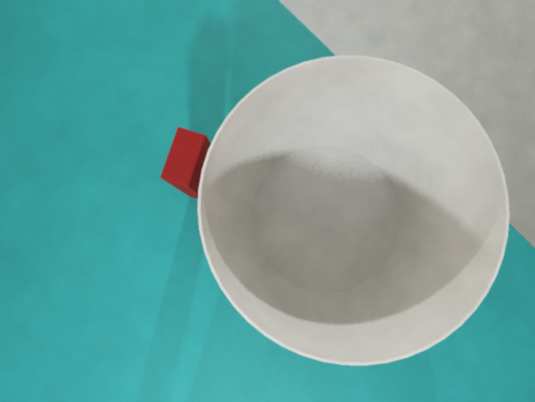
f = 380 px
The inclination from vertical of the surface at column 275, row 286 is 20 deg.
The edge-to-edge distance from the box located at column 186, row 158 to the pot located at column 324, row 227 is 11 millimetres.
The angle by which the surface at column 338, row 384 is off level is 0 deg.
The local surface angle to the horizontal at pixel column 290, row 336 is 85 deg.
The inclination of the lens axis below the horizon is 83 deg.
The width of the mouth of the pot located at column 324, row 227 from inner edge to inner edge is 179 millimetres.
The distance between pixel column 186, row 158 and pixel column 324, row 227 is 141 millimetres.
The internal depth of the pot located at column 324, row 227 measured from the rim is 109 millimetres.
